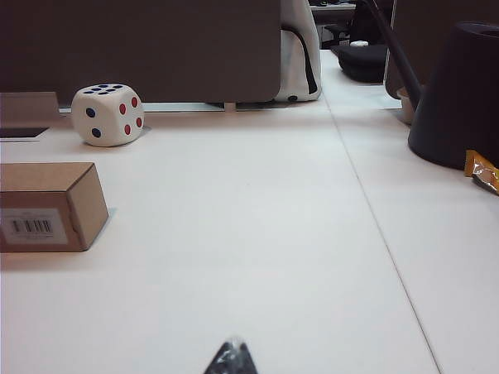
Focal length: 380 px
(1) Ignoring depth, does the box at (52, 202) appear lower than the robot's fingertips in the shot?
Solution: No.
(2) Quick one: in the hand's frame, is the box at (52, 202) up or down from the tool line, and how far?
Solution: Move the gripper 10.0 centimetres down.
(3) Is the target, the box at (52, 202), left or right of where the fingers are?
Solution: It's left for the box at (52, 202).
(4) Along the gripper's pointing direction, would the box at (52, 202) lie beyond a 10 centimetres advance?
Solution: Yes.
